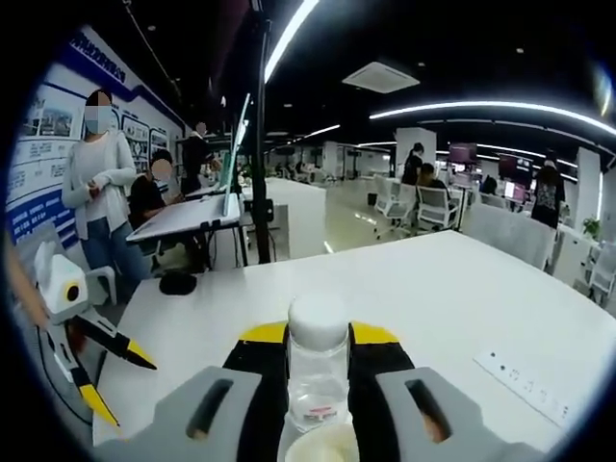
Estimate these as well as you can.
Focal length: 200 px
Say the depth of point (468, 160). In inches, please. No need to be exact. 94
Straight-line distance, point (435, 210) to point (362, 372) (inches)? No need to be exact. 111
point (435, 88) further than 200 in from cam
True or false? false
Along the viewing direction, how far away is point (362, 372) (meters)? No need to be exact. 0.06
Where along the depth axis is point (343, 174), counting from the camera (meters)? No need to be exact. 5.22
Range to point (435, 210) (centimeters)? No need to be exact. 239
